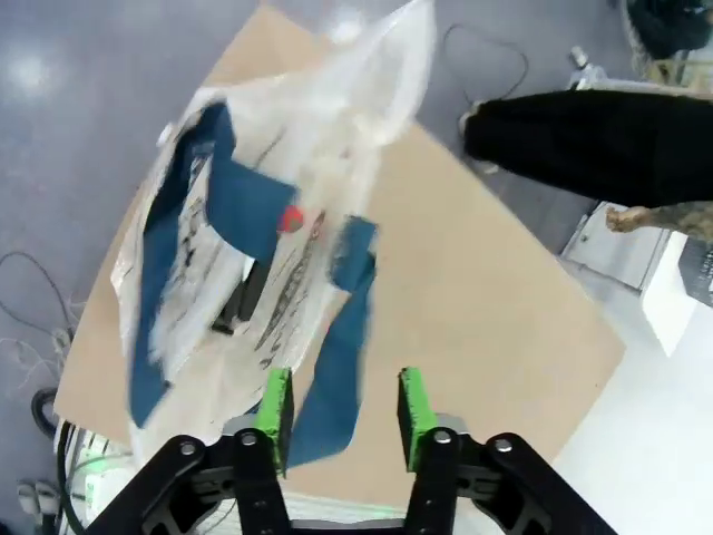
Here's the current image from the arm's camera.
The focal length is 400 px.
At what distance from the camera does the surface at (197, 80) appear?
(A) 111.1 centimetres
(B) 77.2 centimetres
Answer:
(A)
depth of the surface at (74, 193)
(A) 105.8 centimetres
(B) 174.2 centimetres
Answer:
(A)
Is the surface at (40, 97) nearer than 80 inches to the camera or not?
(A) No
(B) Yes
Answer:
(B)
